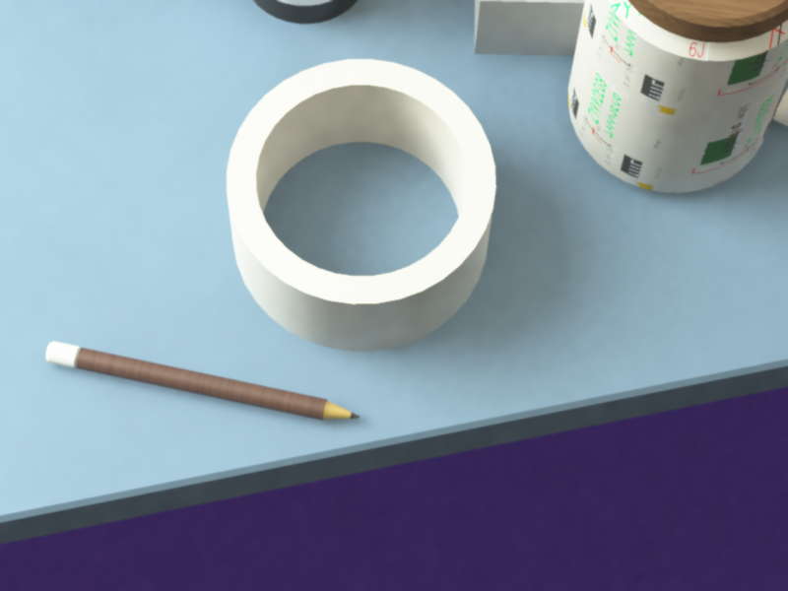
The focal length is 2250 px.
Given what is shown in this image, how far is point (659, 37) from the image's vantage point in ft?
2.48

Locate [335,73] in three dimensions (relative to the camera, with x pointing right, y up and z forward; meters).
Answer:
(-0.021, 0.081, 0.825)

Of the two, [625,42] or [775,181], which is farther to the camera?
[775,181]

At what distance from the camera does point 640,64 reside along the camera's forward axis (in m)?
0.78

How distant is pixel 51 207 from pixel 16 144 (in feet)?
0.10

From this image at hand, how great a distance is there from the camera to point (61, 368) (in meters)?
0.83

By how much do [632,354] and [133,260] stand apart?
19.0 cm

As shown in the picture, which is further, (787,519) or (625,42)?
(787,519)

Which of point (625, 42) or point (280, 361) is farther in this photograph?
point (280, 361)

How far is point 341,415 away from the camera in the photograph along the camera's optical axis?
82.1cm

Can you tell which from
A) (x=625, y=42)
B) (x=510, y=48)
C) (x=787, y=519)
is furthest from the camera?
(x=787, y=519)

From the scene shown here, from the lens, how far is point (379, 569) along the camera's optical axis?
4.960 feet

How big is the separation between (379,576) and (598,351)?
698 millimetres

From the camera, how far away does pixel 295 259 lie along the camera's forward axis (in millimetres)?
798

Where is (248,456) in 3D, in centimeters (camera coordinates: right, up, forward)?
(-5.3, -5.9, 82.0)

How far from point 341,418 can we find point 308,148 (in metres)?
0.11

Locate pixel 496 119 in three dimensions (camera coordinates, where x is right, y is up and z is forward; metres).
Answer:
(0.040, 0.068, 0.873)

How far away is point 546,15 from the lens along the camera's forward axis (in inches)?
33.62

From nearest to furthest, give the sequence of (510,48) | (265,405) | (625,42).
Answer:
(625,42) → (265,405) → (510,48)

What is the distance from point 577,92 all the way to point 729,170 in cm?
6.5

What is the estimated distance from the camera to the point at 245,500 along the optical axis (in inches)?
60.16

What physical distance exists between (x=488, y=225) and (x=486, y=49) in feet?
0.33

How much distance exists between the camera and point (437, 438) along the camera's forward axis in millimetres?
830
